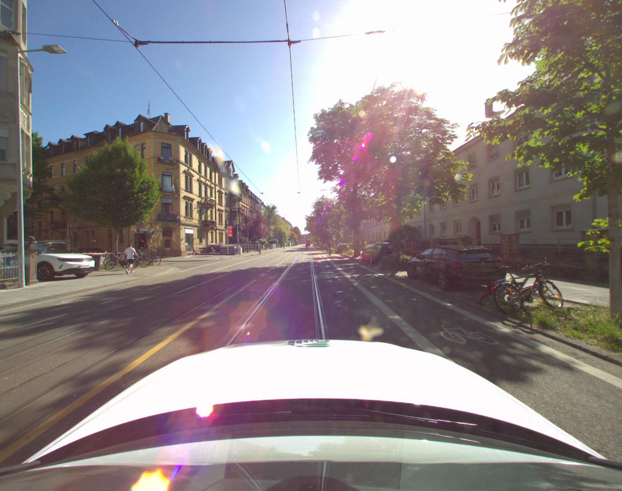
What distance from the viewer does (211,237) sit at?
44.8 metres

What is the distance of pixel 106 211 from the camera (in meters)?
17.1

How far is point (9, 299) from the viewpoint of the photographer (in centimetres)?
733

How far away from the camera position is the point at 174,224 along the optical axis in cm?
3248

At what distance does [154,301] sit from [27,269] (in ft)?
23.7

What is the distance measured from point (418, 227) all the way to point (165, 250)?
111 feet

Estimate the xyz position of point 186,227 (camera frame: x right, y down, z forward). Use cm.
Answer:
(-1707, -239, 3491)

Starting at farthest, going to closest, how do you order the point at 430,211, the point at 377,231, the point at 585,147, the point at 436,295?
the point at 377,231
the point at 430,211
the point at 436,295
the point at 585,147

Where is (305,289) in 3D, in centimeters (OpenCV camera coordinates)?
(-18, 139, 837)

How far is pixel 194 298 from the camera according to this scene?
7.21 meters

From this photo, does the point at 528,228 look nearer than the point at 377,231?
Yes

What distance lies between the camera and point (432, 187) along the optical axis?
45.1ft

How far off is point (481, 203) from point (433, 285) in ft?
59.0

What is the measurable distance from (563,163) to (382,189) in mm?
10206

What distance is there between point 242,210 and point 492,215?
47695 millimetres

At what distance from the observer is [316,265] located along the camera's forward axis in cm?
1704

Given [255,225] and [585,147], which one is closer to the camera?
[585,147]

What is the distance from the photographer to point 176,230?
32936 mm

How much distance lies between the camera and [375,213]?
612 inches

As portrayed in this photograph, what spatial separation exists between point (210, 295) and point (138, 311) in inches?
80.1

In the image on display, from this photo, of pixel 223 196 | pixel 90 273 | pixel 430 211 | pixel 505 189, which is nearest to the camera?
pixel 90 273

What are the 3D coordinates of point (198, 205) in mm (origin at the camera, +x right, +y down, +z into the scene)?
(-17347, -6133, 39441)

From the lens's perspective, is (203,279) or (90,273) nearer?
(203,279)
